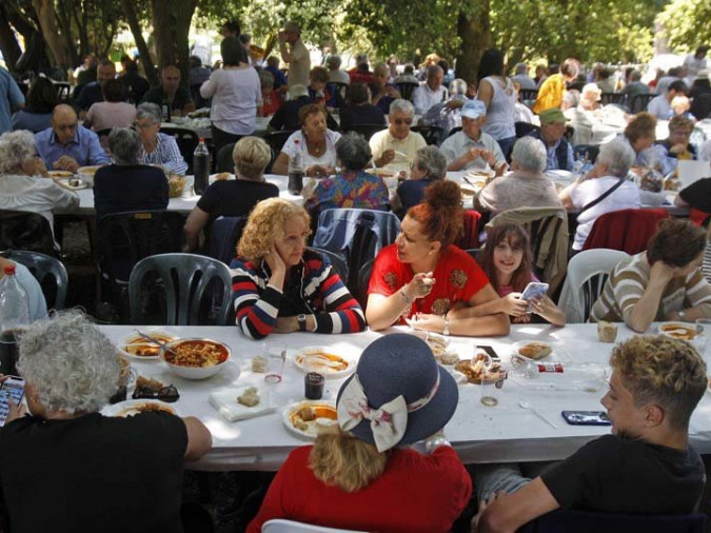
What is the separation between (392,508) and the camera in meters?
1.99

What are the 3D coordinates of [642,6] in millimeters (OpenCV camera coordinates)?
(9506, -8622, 25359)

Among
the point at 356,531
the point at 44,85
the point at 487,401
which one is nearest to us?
the point at 356,531

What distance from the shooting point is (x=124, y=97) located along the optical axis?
9.34 m

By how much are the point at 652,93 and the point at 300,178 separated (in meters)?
12.3

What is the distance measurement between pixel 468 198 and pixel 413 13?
168 inches

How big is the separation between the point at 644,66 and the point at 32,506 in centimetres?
2622

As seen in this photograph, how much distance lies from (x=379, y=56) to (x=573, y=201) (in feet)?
17.8

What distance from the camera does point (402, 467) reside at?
6.65 feet

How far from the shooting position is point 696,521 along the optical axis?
80.2 inches

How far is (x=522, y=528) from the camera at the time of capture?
2.22 m

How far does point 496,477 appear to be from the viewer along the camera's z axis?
8.95 ft

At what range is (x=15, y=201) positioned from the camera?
17.0 feet

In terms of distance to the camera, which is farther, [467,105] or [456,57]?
[456,57]

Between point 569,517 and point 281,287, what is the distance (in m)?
1.76

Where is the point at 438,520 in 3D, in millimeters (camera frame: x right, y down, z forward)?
(220, 671, 2046)

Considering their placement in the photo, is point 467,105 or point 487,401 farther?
point 467,105

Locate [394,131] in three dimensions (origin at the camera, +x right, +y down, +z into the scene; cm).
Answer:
(37, -126, 726)

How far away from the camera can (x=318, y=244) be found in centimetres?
508

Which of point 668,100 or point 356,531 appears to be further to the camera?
point 668,100

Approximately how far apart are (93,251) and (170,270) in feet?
7.21

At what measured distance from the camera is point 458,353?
10.9ft

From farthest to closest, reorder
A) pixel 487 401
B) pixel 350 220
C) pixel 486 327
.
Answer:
pixel 350 220, pixel 486 327, pixel 487 401
